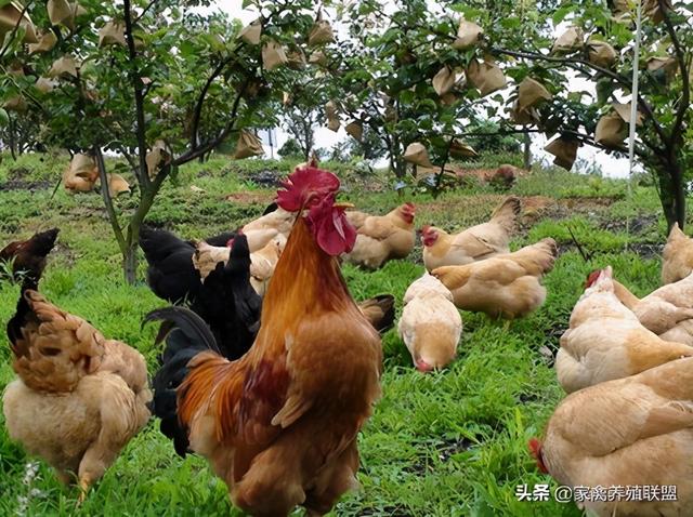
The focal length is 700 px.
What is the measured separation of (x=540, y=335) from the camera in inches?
213

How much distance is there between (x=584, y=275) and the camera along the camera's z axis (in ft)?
21.0

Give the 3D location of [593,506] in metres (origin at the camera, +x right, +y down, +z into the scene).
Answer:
(0.88, 0.89, 2.51)

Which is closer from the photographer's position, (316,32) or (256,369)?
(256,369)

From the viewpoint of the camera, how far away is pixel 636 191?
10.5 m

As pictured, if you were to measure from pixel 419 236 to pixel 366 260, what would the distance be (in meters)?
1.78

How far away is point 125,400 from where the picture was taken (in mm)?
3289

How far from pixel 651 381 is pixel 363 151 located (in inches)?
601

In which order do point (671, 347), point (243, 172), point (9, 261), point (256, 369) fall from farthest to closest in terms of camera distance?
1. point (243, 172)
2. point (9, 261)
3. point (671, 347)
4. point (256, 369)

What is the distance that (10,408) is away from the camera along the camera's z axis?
3215mm

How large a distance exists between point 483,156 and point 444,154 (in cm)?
1039

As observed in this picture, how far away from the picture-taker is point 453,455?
3682 mm

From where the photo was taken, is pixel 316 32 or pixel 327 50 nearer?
pixel 316 32

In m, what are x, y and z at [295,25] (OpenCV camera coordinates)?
(-0.42, -1.88, 5.67)

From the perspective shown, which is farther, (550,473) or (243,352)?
(243,352)

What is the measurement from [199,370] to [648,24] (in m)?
4.58

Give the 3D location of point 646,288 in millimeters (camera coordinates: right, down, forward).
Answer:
(2492, 247, 5828)

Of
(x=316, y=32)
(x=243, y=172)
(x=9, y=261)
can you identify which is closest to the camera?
(x=316, y=32)

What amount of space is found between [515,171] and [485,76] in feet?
30.6

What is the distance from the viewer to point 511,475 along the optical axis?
11.0 ft

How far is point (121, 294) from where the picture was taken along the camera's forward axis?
6324 millimetres

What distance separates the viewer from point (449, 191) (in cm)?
1162

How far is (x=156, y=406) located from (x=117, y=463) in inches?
25.0
